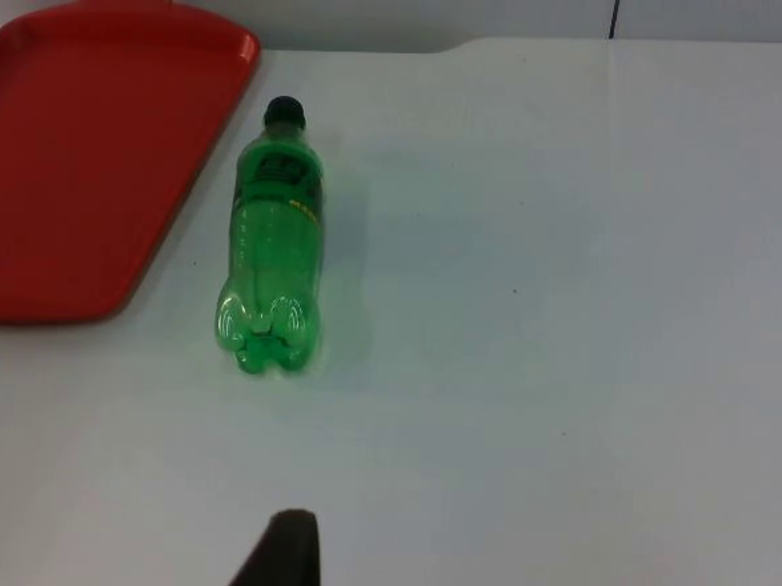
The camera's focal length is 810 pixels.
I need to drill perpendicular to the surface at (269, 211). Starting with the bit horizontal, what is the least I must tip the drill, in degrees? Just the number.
81
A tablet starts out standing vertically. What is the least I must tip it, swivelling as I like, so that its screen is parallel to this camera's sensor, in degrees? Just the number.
46
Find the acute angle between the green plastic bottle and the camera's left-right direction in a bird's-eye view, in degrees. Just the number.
89
